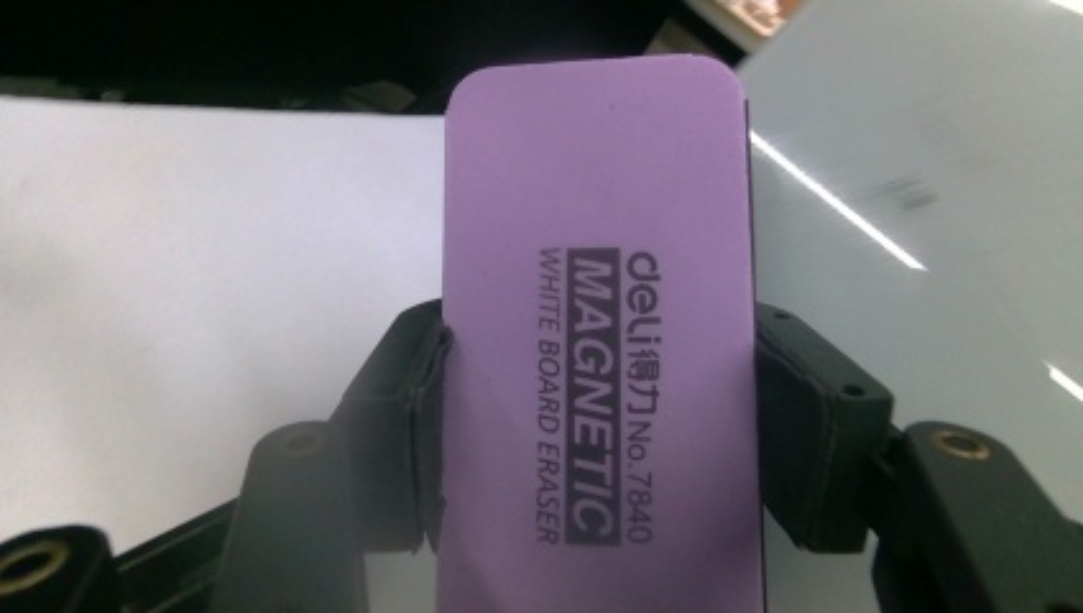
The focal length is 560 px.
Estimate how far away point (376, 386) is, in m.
0.074
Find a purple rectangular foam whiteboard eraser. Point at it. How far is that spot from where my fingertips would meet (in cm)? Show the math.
Where the fingertips would meet: at (584, 338), depth: about 11.2 cm
Purple rectangular foam whiteboard eraser: at (604, 494), depth: about 8.4 cm
Ahead = object depth - fingertip depth = 8.4 - 11.2 = -2.8 cm
Right of the fingertips: about 0.1 cm
Down from the fingertips: about 2.2 cm
Straight-line distance = sqrt(ahead^2 + right^2 + down^2) = sqrt((-2.8)^2 + 0.1^2 + 2.2^2) = 3.6 cm
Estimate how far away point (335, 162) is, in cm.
37.8
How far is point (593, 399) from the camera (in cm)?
8.5
